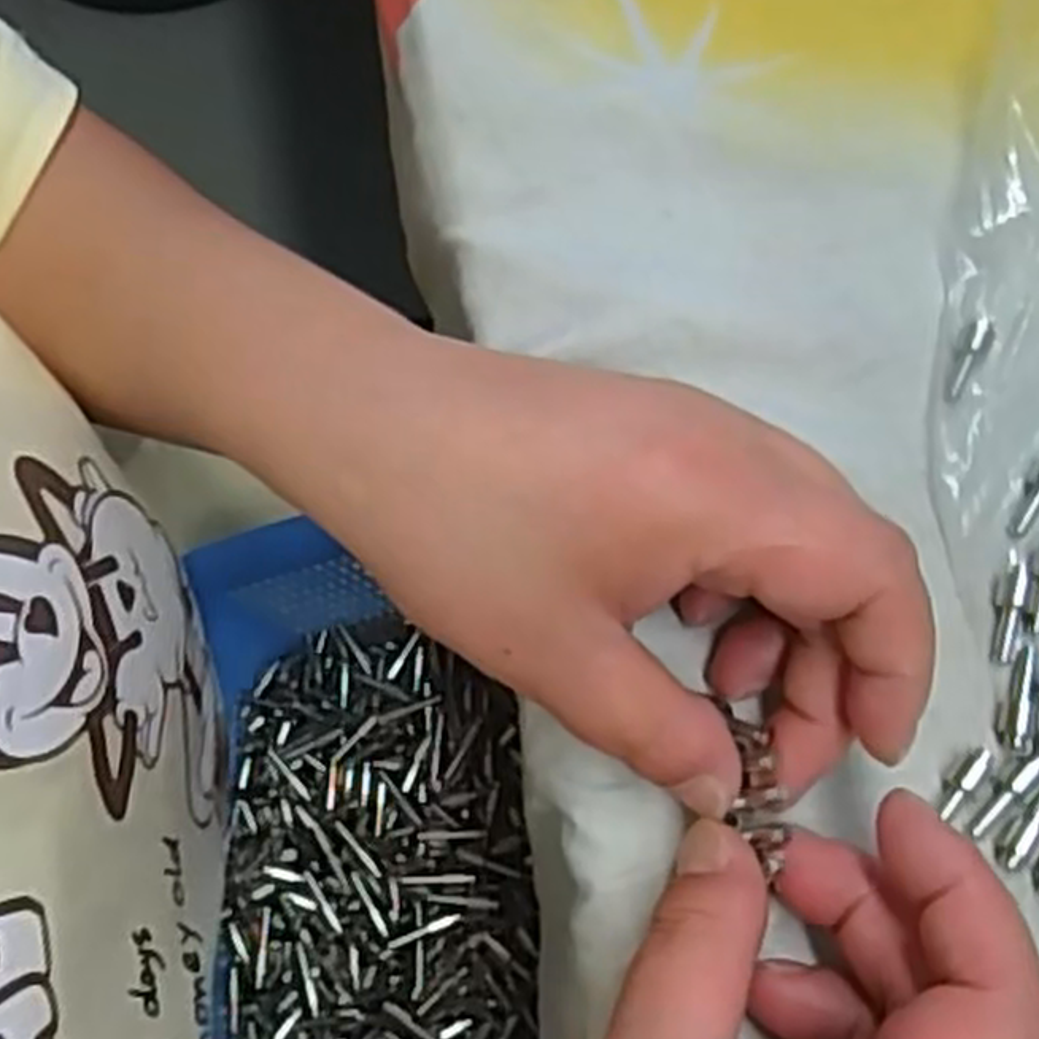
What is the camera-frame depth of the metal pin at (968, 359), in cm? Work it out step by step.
Edge pixels: (989, 317), (942, 396)
Real span across the view: about 2.2 cm
Span in the image = sqrt((989 - 942)^2 + (396 - 317)^2) = 92 px
Focal length: about 1160 px
Depth = focal length * real span / span in the image = 1160 * 2.2 / 92 = 27.7 cm
